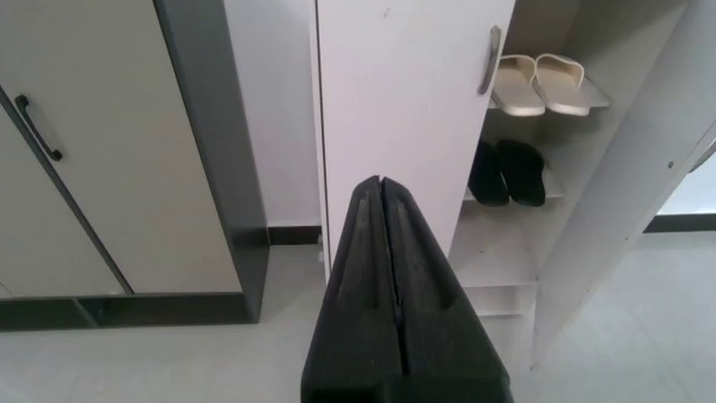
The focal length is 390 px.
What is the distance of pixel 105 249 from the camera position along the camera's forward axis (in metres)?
0.76

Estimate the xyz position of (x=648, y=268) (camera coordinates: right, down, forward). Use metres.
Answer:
(0.821, 0.189, 1.113)

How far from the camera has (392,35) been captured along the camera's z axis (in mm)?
519

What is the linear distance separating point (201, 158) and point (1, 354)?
77.2cm

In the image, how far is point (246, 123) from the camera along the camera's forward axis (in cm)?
91.2

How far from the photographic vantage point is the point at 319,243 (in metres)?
1.16

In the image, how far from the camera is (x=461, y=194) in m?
0.71

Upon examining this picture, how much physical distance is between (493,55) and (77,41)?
1.795 ft

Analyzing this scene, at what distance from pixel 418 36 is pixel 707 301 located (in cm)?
111.2

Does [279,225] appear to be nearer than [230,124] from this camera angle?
No

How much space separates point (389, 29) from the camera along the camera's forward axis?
514mm

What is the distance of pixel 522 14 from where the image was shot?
2.539 ft

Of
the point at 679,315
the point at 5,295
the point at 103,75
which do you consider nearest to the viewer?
the point at 103,75

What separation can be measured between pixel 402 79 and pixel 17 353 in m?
1.07

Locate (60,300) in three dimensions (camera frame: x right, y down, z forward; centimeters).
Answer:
(-67.8, 22.6, 86.8)

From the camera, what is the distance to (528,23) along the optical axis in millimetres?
786

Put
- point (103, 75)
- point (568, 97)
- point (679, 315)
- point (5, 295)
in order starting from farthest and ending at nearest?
point (679, 315) > point (5, 295) > point (568, 97) > point (103, 75)

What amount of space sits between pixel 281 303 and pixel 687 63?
3.013 feet

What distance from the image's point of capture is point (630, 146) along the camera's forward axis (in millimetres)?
634

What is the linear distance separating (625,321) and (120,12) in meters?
1.24

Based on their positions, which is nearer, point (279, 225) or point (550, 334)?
point (550, 334)

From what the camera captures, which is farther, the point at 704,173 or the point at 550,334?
the point at 704,173

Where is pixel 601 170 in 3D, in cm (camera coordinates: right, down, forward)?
(43.6, -5.6, 70.6)
